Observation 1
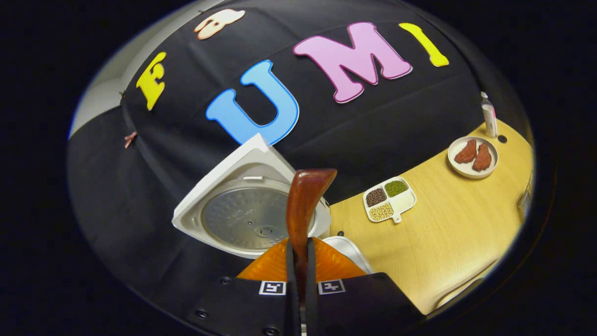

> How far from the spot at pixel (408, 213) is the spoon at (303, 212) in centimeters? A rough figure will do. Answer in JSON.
{"value_cm": 40}
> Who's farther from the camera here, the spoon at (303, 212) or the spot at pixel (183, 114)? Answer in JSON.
{"value": "spot at pixel (183, 114)"}
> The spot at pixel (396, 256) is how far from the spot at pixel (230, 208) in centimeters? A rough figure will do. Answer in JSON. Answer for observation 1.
{"value_cm": 38}
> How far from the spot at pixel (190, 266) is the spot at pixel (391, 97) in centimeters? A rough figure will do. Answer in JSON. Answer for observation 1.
{"value_cm": 152}
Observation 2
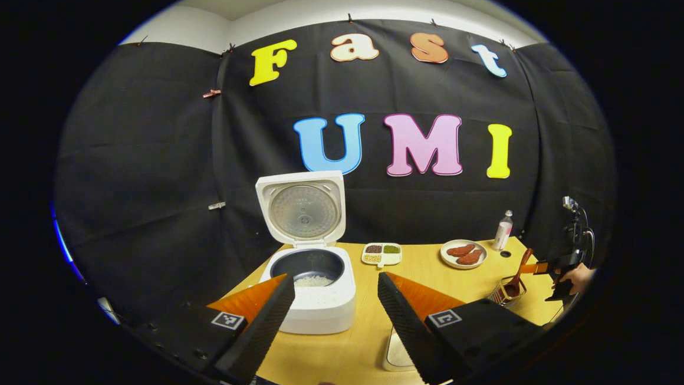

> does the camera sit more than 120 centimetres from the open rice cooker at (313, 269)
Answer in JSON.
{"value": false}
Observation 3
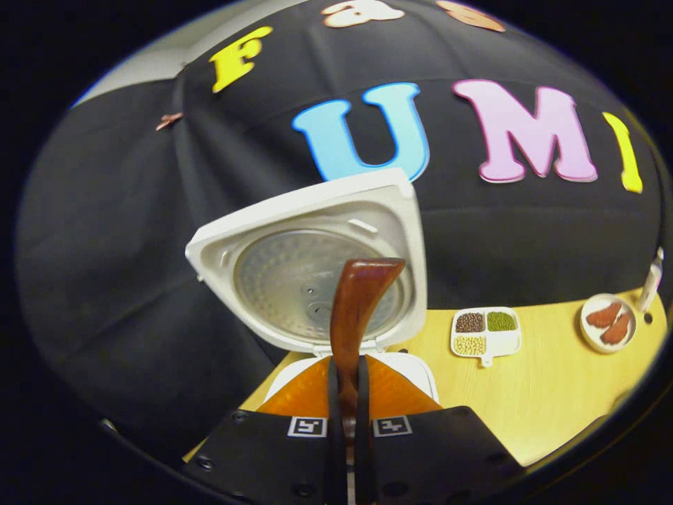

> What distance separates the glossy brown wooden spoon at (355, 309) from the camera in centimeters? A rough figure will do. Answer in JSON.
{"value_cm": 10}
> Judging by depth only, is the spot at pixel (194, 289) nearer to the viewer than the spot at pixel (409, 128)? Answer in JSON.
{"value": false}
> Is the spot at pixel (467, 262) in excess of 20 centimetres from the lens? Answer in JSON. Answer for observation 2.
{"value": true}
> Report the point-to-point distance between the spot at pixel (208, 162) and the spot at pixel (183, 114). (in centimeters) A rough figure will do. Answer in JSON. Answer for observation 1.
{"value_cm": 26}
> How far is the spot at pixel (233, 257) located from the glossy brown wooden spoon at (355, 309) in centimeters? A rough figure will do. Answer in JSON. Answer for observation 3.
{"value_cm": 16}
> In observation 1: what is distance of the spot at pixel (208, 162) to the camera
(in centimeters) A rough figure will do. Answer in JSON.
{"value_cm": 55}
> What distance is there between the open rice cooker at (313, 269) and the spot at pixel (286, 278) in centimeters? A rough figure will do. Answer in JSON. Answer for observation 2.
{"value_cm": 48}
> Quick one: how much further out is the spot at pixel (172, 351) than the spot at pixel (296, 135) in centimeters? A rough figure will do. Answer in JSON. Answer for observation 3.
{"value_cm": 21}
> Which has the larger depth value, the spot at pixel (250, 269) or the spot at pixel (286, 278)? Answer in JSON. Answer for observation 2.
{"value": "spot at pixel (250, 269)"}
